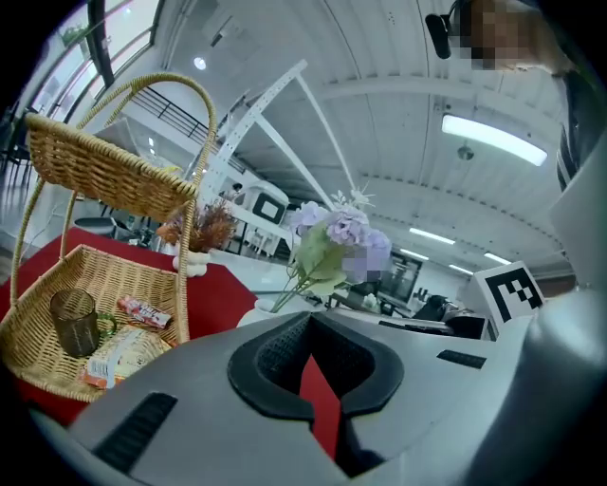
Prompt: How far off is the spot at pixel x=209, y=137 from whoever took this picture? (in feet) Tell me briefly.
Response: Roughly 0.4 feet from the viewpoint.

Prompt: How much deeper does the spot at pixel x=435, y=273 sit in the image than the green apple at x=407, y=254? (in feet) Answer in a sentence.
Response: The camera can't see the green apple from here.

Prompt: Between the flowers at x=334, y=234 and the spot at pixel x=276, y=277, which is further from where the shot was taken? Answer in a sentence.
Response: The spot at pixel x=276, y=277 is further.

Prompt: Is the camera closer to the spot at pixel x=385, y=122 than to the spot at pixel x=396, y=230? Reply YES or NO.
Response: YES

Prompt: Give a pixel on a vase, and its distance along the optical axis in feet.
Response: x=257, y=311, 0.5 feet

